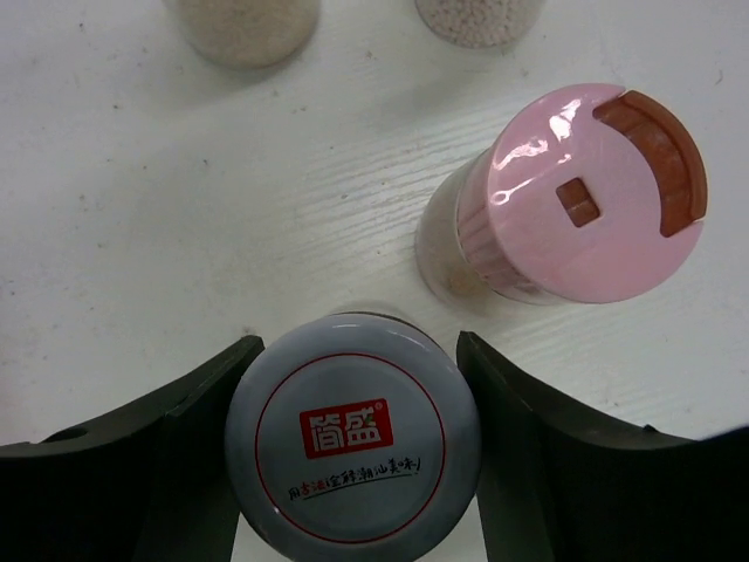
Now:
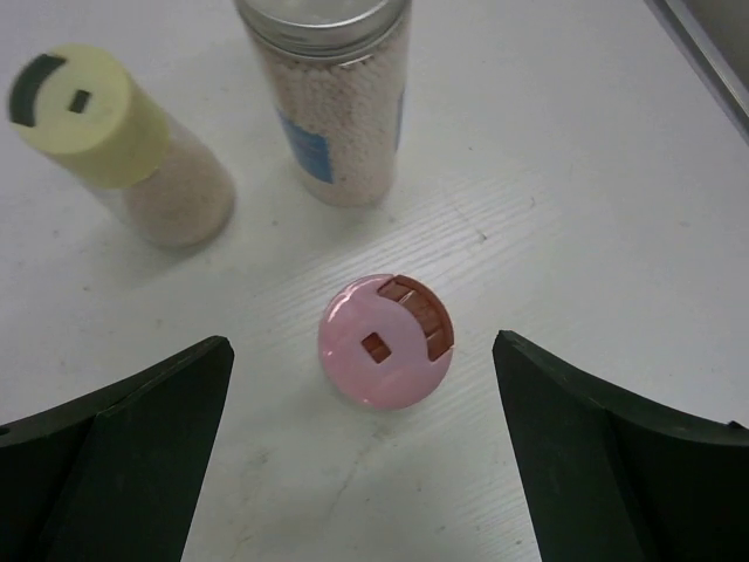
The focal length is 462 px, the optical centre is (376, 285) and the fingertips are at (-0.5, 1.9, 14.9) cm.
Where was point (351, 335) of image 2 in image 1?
[543, 176]
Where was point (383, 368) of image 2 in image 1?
[584, 236]
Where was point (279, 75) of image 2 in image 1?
out of view
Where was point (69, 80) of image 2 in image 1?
out of view
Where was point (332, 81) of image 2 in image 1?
out of view
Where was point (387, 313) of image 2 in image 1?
[607, 151]
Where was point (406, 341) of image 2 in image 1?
[629, 199]
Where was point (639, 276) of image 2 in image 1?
out of view
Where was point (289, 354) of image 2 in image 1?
[365, 229]
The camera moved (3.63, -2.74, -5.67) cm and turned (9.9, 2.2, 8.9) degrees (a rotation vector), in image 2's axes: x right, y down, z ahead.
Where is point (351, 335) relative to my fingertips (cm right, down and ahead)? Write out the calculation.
Same point in image 1: (543, 176)
Lens distortion: small
Corrected for the turn = (543, 176) rotated by (-9.9, -2.2, -8.9) degrees = (507, 236)
Shift in x = 507 − 351 = 156 px
Pixels from centre = 507 − 376 = 131 px
Depth = (focal length × move right − pixels from centre × move ahead) / shift = (462 × 3.63 − 131 × (-5.67)) / 156 = (1677.06 − (-742.77)) / 156 = 2419.83 / 156 = 15.5 cm
Right of the camera = (x − centre x) × depth / focal length = (351 − 376) × 15.5 / 462 = -0.8 cm
Down from the camera = (y − centre y) × depth / focal length = (335 − 285) × 15.5 / 462 = 1.7 cm
Offset = (right, down, depth) − fingertips = (-0.8, 1.7, 15.5) − (-0.5, 1.9, 14.9) = (-0.3, -0.2, 0.6) cm
Would the fingertips close on that exact spot? maybe
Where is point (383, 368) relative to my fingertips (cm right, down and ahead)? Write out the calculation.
Same point in image 1: (584, 236)
Lens distortion: small
Corrected for the turn = (584, 236) rotated by (-9.9, -2.2, -8.9) degrees = (558, 286)
Shift in x = 558 − 383 = 175 px
Pixels from centre = 558 − 376 = 182 px
Depth = (focal length × move right − pixels from centre × move ahead) / shift = (462 × 3.63 − 182 × (-5.67)) / 175 = (1677.06 − (-1031.94)) / 175 = 2709 / 175 = 15.5 cm
Right of the camera = (x − centre x) × depth / focal length = (383 − 376) × 15.5 / 462 = 0.2 cm
Down from the camera = (y − centre y) × depth / focal length = (368 − 285) × 15.5 / 462 = 2.8 cm
Offset = (right, down, depth) − fingertips = (0.2, 2.8, 15.5) − (-0.5, 1.9, 14.9) = (0.7, 0.9, 0.6) cm
Would the fingertips close on that exact spot? maybe
